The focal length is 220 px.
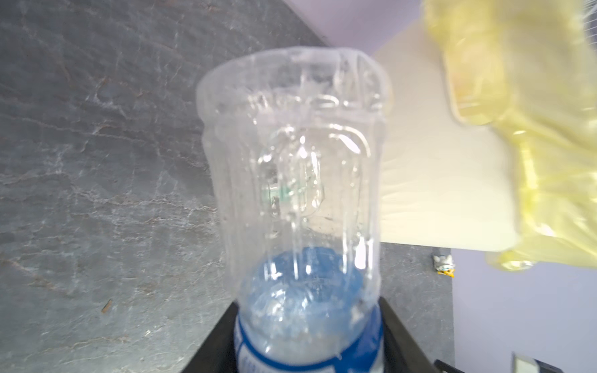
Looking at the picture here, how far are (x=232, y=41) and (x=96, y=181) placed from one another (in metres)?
0.25

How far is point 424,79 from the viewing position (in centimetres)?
16.8

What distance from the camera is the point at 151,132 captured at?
0.26 meters

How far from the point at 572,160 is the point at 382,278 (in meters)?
0.41

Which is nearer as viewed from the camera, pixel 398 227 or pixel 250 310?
pixel 250 310

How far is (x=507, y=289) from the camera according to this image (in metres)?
0.60

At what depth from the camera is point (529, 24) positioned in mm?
119

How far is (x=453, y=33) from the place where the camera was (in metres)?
0.14

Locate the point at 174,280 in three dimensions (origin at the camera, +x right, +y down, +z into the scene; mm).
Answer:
(-134, 95, 249)

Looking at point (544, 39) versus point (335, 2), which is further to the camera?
point (335, 2)

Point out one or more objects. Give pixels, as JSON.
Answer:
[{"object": "blue-labelled bottle", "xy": [299, 181]}]

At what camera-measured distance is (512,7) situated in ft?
0.40

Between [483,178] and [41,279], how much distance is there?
0.35 metres

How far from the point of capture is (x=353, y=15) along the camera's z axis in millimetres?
444

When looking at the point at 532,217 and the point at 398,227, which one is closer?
the point at 532,217

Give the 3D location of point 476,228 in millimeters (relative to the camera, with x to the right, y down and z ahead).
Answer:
(144, 32, 179)

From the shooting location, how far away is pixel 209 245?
276 mm

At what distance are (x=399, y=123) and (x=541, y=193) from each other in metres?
0.10
